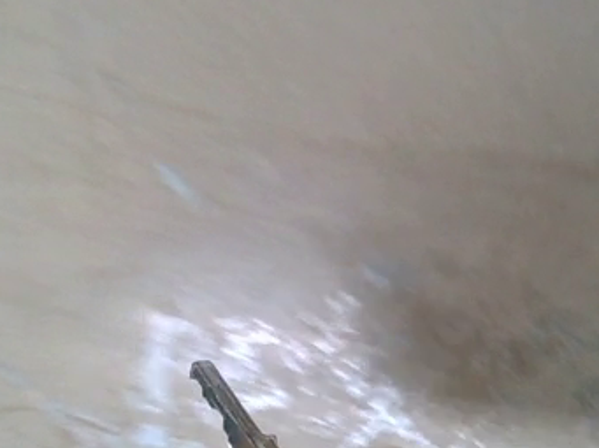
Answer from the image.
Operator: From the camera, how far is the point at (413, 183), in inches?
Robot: Looks like 4.4 in.
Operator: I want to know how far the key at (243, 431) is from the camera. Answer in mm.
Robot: Roughly 126 mm.
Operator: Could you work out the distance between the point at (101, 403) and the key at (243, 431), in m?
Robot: Around 0.035 m.
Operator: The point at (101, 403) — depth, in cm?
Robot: The depth is 14.2 cm.
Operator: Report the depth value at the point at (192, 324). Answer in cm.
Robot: The point at (192, 324) sits about 13.1 cm away.
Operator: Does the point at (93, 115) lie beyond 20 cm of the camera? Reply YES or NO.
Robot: NO
